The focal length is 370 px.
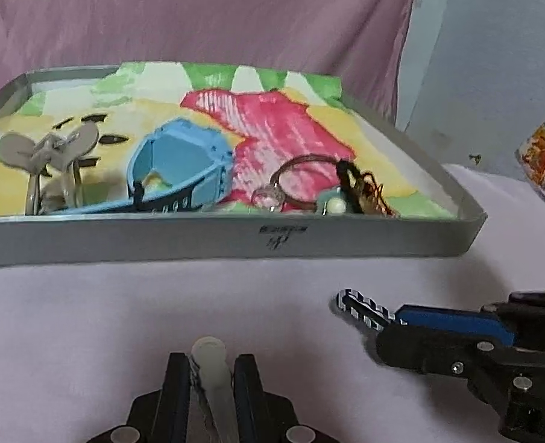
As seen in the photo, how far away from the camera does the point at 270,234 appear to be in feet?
0.573

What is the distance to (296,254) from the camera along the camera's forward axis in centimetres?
19.4

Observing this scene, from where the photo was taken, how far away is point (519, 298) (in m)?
0.157

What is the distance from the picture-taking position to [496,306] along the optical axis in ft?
0.522

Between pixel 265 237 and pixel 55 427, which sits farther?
pixel 265 237

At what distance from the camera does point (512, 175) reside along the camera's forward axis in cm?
101.3

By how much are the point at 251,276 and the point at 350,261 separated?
6.3cm

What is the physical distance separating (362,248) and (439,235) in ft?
0.192

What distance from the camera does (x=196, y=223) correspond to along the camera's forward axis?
15.7cm

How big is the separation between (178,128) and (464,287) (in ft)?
0.676

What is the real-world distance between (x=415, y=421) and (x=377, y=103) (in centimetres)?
123.7

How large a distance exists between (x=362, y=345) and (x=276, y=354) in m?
0.044

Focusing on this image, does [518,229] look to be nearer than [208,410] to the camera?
No

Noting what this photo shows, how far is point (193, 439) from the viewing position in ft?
0.363

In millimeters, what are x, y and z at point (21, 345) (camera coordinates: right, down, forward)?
(-98, 47, 116)

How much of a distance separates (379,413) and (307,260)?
9.0 centimetres

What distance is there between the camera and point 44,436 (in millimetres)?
92

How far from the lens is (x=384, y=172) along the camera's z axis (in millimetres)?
322

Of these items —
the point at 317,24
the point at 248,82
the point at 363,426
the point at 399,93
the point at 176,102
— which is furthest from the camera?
the point at 399,93

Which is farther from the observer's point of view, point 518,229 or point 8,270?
point 518,229

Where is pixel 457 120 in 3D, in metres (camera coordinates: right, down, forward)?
(0.692, -0.387, 1.217)

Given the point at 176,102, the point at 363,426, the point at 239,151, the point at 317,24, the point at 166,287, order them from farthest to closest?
the point at 317,24 > the point at 176,102 > the point at 239,151 > the point at 166,287 > the point at 363,426

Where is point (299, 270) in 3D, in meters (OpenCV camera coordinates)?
(0.014, 0.025, 0.192)
